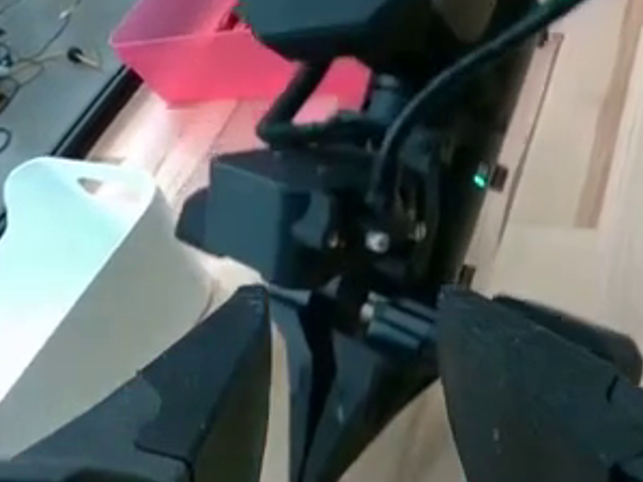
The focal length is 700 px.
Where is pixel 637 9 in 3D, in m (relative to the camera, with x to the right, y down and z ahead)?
(0.192, -0.141, 0.421)

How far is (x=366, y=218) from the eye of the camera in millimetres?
207

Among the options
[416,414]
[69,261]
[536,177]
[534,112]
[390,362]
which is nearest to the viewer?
[390,362]

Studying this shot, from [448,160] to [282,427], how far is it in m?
0.163

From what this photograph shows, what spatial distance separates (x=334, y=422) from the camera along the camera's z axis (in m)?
0.265

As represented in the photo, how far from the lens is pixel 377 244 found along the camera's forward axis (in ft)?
0.693

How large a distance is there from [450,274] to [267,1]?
117 millimetres

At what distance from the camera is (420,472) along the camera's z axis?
0.294 meters

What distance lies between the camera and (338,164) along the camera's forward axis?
22.0 cm

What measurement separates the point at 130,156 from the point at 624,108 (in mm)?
355

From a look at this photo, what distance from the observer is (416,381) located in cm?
26.7

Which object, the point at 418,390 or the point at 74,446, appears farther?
the point at 418,390

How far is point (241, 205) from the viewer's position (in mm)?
210

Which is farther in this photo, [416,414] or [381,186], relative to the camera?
[416,414]

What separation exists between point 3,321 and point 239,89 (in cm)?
23.0

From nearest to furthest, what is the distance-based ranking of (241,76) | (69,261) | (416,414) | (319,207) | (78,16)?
(319,207)
(416,414)
(69,261)
(241,76)
(78,16)

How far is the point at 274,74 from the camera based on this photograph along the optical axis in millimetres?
484

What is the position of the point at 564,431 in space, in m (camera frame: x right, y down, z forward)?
(0.023, 0.018, 0.068)

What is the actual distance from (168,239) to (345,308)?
5.80 inches

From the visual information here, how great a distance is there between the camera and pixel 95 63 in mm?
2722

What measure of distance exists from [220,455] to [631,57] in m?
0.397

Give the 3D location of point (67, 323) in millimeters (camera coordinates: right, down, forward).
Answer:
(-117, 38, 318)
